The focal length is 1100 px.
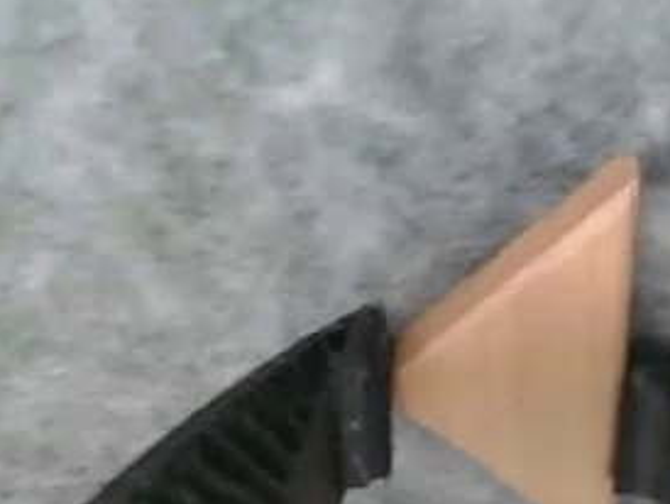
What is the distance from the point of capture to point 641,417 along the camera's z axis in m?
0.11

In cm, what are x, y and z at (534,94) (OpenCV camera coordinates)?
(1.9, -1.5, 10.3)

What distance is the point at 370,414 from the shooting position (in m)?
0.11

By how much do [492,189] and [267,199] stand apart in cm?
2.3

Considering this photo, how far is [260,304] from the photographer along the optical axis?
12.2cm

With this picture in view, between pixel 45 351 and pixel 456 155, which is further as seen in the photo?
pixel 45 351

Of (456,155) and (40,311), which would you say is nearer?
(456,155)

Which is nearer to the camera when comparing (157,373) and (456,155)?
(456,155)

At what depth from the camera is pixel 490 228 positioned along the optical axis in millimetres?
111

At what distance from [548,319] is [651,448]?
0.054ft

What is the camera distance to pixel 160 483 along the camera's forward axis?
101 millimetres

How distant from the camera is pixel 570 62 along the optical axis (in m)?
0.10

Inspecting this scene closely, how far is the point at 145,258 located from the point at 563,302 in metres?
0.04

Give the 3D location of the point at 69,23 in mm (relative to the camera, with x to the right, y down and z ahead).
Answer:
(-25, -22, 109)

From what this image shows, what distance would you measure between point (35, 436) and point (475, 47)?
7.3cm

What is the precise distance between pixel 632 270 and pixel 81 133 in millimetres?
57

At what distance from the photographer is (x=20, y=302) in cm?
12.8

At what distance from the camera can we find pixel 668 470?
0.10 m

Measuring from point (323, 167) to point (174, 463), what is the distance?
0.03 meters

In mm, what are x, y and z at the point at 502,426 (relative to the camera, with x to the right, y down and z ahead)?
(18, 18, 116)

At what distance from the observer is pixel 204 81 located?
4.31 inches
